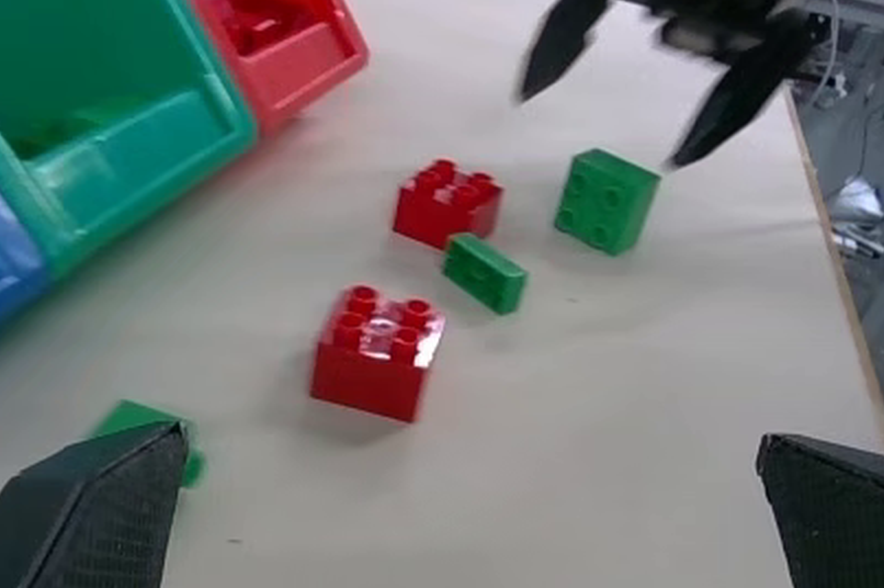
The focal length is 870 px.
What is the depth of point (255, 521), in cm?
19.8
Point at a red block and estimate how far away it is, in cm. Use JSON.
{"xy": [378, 343], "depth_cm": 23.2}
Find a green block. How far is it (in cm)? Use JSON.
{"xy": [606, 196], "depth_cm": 33.4}
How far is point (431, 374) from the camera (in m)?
0.257
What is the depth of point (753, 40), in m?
0.345
